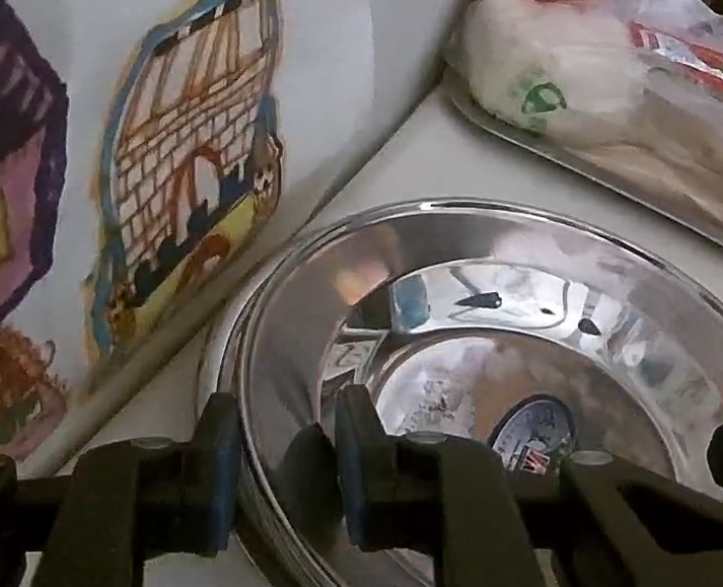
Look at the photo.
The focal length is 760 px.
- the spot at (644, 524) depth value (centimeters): 8.5
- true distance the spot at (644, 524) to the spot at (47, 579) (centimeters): 6.7
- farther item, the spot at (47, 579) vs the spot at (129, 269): spot at (129, 269)
